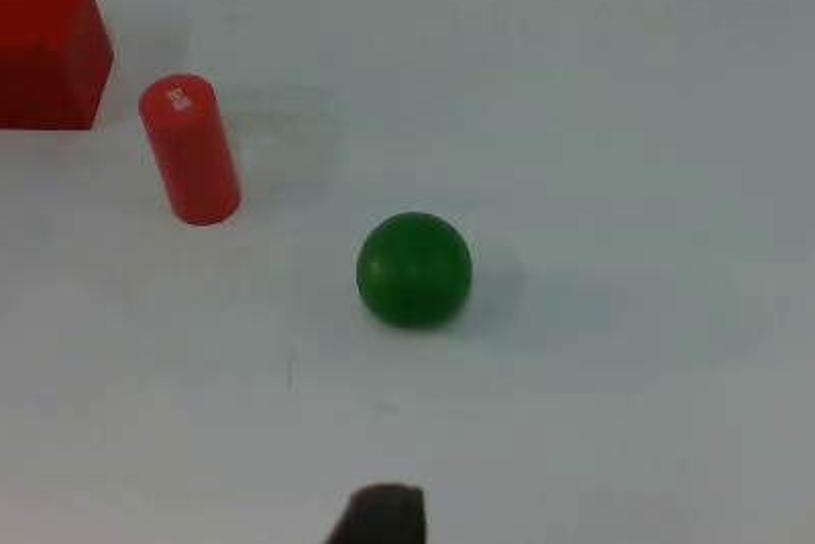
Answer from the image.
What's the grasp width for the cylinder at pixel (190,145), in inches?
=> Approx. 1in.
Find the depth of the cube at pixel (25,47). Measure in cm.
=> Approx. 51cm.
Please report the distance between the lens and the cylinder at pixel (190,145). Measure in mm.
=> Approx. 475mm.
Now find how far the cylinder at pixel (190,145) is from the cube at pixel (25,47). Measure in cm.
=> Approx. 9cm.
